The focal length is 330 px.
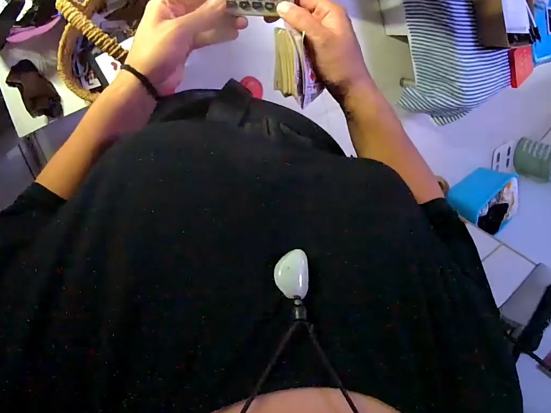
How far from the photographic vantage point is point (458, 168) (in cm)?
202.5

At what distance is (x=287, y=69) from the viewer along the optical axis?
0.264 meters

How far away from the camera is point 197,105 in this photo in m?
0.289

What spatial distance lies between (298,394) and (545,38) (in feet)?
6.916

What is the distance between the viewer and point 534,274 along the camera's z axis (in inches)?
46.78

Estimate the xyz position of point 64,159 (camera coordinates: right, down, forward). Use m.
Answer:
(-0.196, -0.039, 0.261)

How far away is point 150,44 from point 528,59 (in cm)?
185.2

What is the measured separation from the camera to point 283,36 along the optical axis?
257 millimetres

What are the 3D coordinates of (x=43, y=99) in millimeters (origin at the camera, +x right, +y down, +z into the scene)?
(-479, -204, 533)

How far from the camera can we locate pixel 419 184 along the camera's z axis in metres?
0.324

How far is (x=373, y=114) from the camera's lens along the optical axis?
0.970 ft

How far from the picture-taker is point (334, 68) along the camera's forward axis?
27.4 centimetres

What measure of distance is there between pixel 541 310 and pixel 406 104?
1.223 metres

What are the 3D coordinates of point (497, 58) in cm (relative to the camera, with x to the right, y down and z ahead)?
(104.9, -64.6, 117.2)

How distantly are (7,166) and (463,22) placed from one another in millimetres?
1808

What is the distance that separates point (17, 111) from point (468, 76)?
5.074 ft

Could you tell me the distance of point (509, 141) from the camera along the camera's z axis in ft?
6.747
